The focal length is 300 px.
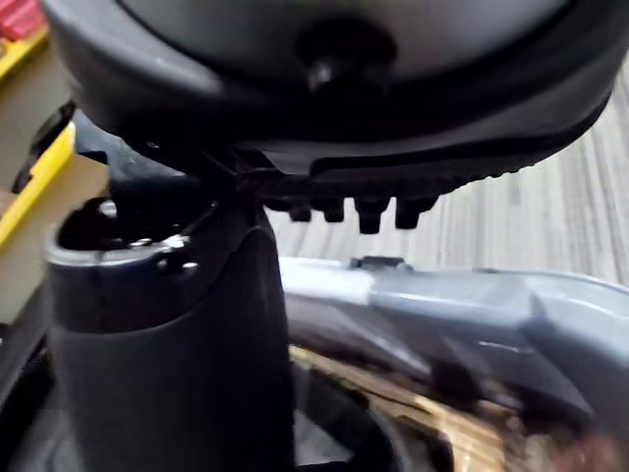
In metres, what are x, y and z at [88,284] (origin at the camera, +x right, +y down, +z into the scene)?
(-0.036, 0.007, 0.046)

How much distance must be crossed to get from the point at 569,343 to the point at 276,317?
84 mm

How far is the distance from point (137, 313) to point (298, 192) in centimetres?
3.6

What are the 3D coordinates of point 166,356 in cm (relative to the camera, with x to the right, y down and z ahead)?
(-2.6, 2.0, 5.1)

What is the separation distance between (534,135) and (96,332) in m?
0.081

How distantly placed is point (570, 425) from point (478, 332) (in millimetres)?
97

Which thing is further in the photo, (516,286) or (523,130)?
(516,286)

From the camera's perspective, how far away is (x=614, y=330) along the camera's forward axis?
0.338ft

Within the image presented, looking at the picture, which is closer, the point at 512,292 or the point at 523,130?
the point at 523,130

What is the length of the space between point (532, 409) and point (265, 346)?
0.491 ft

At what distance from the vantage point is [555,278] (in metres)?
0.093

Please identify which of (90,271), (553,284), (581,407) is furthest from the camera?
(581,407)

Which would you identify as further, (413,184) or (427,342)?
(427,342)

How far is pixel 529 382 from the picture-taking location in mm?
97

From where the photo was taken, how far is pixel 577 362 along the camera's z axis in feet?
0.282

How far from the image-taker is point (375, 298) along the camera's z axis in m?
0.161

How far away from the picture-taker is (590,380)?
8.9cm

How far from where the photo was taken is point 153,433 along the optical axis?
5.3cm

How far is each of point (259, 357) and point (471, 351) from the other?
8.5 centimetres

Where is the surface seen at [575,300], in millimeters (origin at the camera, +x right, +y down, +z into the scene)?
(74, 17, 86)

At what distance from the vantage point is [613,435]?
124 mm

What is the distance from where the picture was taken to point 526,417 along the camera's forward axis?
0.512ft

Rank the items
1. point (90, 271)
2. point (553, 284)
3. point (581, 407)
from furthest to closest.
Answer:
1. point (581, 407)
2. point (553, 284)
3. point (90, 271)
